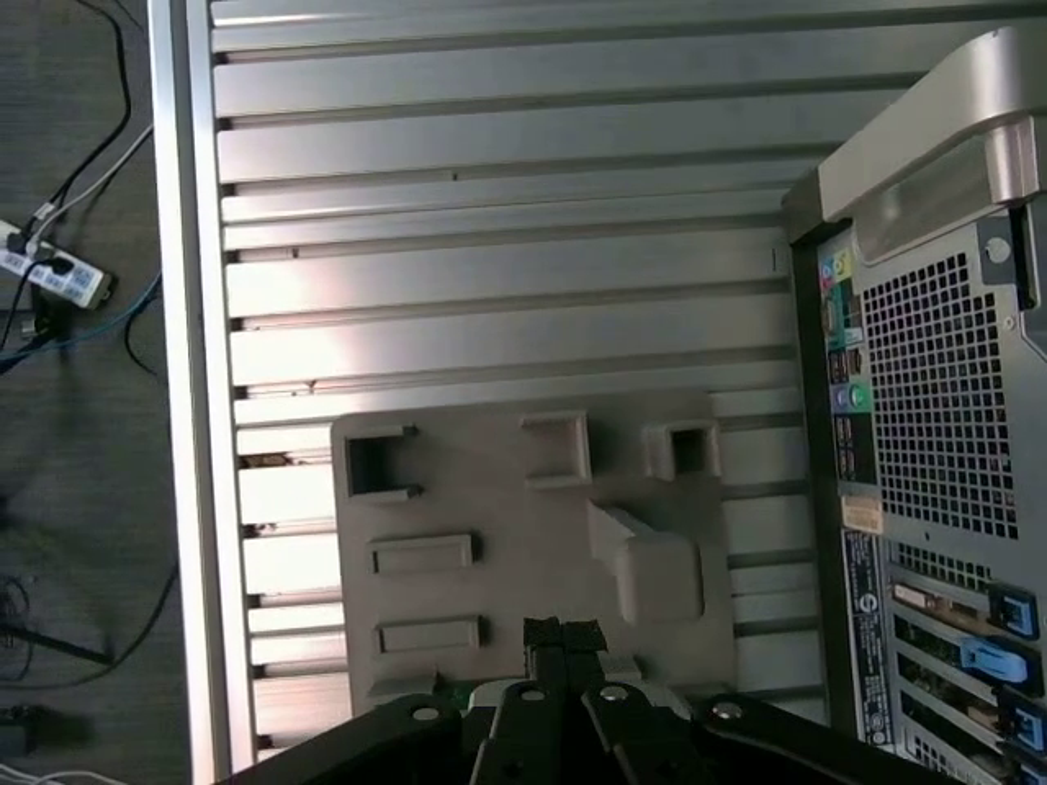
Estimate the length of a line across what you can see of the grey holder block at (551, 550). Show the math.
Real span ≈ 21.9 cm
Edges: (341, 567), (727, 537)
Apparent span = sqrt((727 - 341)^2 + (567 - 537)^2) = 387 px
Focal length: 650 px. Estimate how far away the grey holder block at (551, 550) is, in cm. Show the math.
Distance = focal length * real span / apparent span = 650 * 21.9 / 387 = 36.8 cm
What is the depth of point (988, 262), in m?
0.225
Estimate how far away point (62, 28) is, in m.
1.243
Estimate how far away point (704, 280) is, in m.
0.380
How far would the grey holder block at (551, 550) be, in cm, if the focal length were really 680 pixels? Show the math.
Distance = focal length * real span / apparent span = 680 * 21.9 / 387 = 38.5 cm
